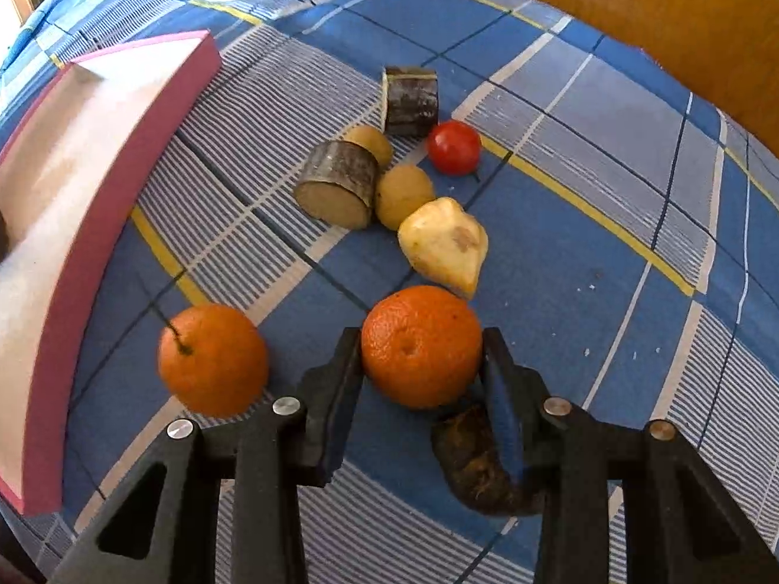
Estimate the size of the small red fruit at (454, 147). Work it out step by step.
Actual size ≈ 2.7 cm
Opposite edges: (454, 120), (454, 175)
Size in the image = 175 − 120 = 55 px
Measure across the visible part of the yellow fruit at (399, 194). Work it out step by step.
Actual size ≈ 2.7 cm
Opposite edges: (376, 214), (425, 173)
Size in the image = √((425 − 376)² + (214 − 173)²) = 64 px
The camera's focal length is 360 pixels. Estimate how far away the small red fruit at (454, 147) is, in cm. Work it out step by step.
Distance from the camera = focal length × actual size / size in the image = 360 × 2.7 / 55 = 17.7 cm
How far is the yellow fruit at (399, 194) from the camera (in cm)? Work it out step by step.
Distance from the camera = focal length × actual size / size in the image = 360 × 2.7 / 64 = 15.2 cm
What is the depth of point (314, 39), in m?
0.220
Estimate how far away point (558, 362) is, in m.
0.140
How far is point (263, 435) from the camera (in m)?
0.065
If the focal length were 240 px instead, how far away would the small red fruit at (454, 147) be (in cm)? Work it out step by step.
Distance from the camera = focal length × actual size / size in the image = 240 × 2.7 / 55 = 11.8 cm
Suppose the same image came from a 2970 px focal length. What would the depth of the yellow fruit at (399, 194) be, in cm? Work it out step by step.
Distance from the camera = focal length × actual size / size in the image = 2970 × 2.7 / 64 = 125.3 cm
